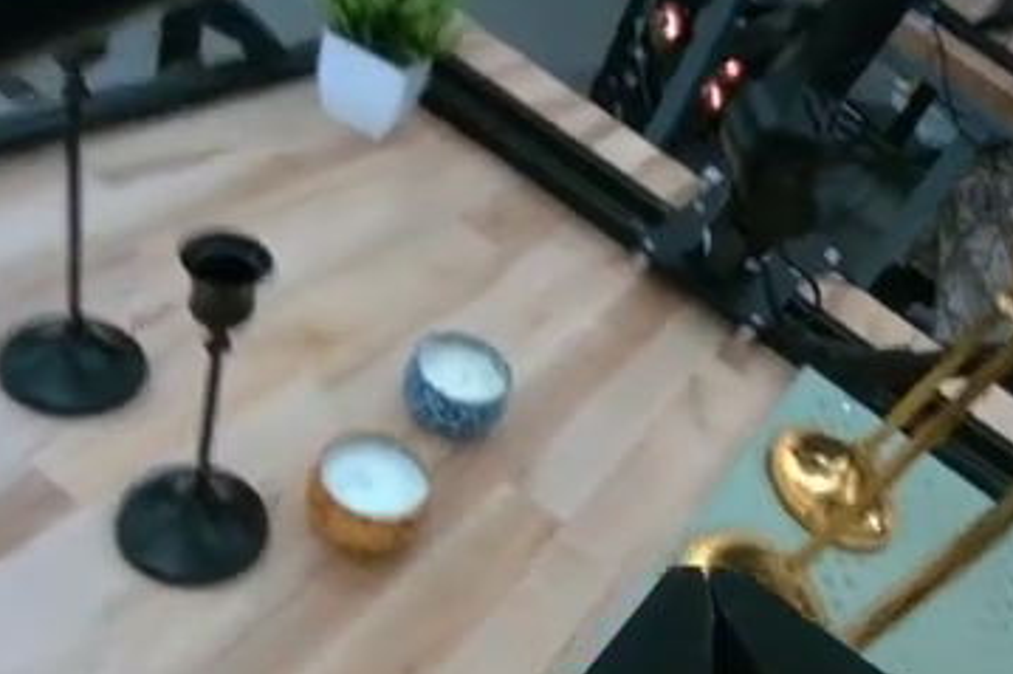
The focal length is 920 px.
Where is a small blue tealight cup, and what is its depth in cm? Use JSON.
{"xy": [455, 379], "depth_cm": 56.0}
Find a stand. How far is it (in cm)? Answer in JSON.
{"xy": [71, 368], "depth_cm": 47.6}
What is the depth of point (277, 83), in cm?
76.2
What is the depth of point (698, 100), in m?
2.291
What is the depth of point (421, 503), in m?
0.491
